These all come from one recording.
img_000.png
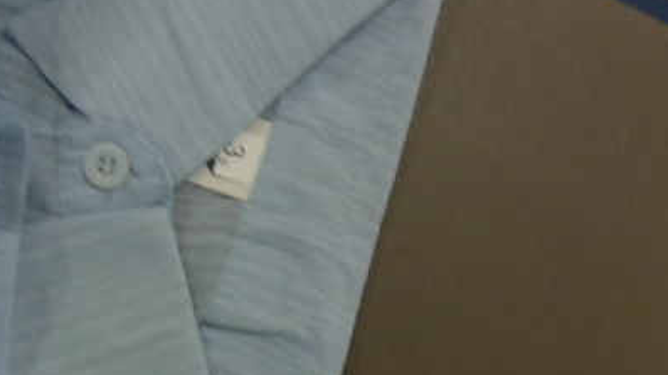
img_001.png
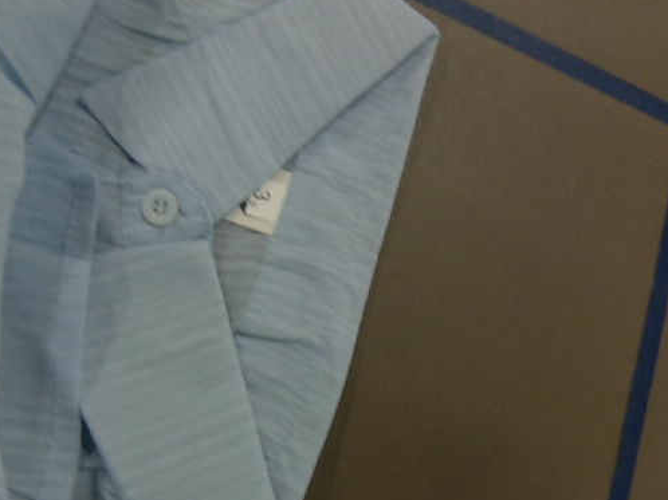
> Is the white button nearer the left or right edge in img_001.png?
left
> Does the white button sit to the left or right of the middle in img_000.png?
left
